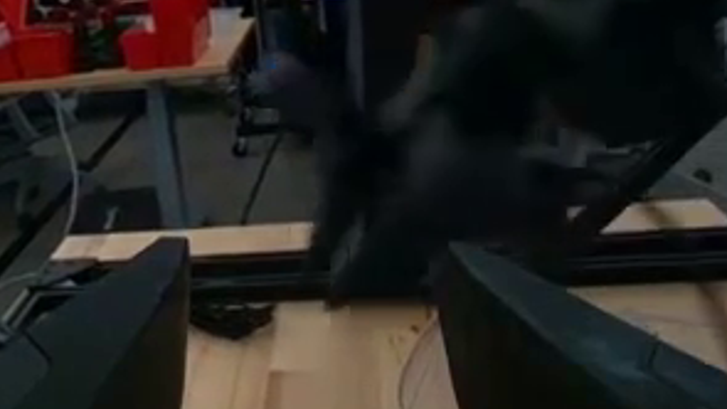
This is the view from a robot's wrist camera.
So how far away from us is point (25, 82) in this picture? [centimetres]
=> Approximately 213.5 centimetres.
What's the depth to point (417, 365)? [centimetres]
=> Its depth is about 69.1 centimetres.
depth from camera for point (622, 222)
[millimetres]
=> Roughly 886 millimetres from the viewpoint.
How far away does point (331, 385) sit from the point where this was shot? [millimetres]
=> About 670 millimetres.
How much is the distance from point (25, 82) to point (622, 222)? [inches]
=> About 70.2 inches apart.
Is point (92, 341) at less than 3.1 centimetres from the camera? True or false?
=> False
